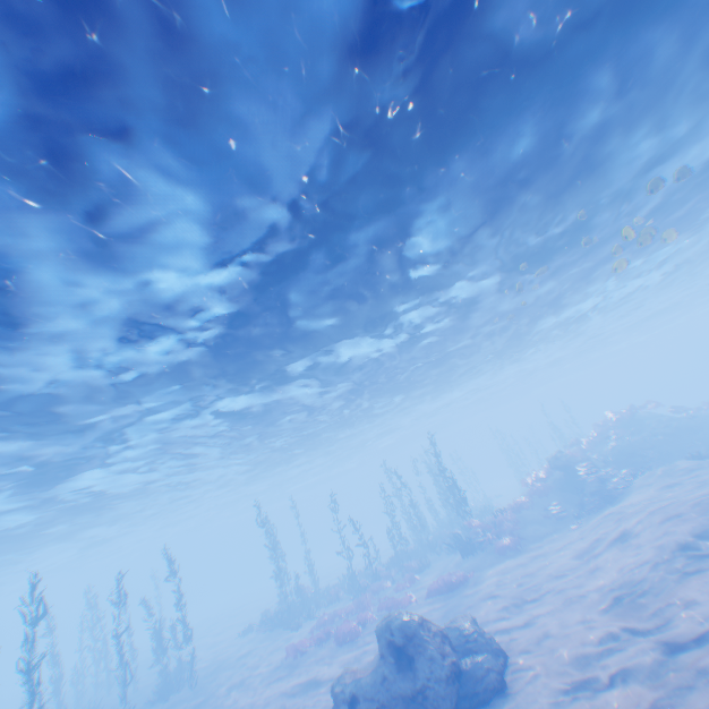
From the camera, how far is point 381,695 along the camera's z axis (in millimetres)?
9815

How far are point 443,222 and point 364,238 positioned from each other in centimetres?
292

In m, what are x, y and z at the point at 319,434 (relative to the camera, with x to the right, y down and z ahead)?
(-3.36, 7.72, 35.39)

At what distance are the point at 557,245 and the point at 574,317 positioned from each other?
57.1 feet

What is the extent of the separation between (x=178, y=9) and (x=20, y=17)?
1986 millimetres

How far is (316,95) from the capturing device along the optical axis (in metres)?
6.99

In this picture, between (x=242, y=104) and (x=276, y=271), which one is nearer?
(x=242, y=104)

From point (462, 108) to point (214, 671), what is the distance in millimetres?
30484

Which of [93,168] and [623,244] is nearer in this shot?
[93,168]

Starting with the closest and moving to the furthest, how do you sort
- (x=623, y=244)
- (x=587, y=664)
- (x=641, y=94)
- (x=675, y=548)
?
(x=587, y=664)
(x=641, y=94)
(x=675, y=548)
(x=623, y=244)

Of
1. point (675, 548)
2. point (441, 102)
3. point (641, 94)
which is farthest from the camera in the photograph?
point (675, 548)

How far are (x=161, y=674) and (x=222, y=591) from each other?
60.8 metres

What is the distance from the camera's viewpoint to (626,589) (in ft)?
36.8

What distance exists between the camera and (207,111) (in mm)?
6534

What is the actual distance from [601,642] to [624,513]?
27.6 ft

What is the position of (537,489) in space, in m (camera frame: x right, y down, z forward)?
(12.58, 9.26, 25.05)

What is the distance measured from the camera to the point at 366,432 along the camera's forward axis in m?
44.4

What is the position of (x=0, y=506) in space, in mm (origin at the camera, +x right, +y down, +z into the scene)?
(-20074, 8607, 20603)

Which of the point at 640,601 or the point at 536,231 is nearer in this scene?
the point at 640,601

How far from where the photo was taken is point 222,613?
4456 centimetres

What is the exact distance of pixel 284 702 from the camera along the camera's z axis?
14158 mm

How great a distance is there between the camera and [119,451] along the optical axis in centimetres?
1979

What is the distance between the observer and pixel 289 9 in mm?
5671
